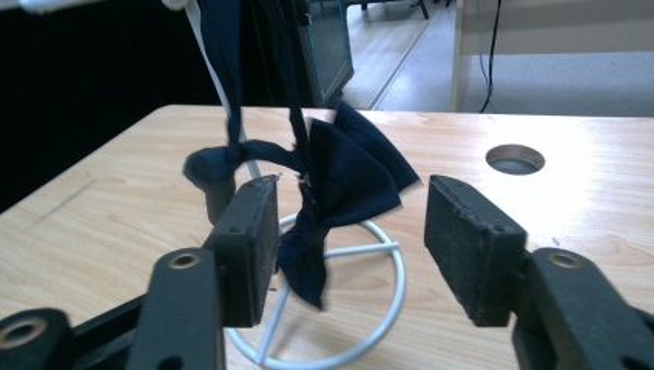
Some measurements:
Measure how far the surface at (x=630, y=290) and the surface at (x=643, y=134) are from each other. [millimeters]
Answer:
Around 184mm.
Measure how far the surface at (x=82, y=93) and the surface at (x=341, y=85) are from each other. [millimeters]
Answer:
Around 1267mm.
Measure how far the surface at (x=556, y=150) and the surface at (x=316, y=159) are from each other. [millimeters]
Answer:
Around 279mm.
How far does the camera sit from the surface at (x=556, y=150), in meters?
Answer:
Around 0.31m.
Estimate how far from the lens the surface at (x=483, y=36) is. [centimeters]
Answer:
Around 122cm.
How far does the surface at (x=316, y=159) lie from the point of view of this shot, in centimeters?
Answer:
Around 14cm.
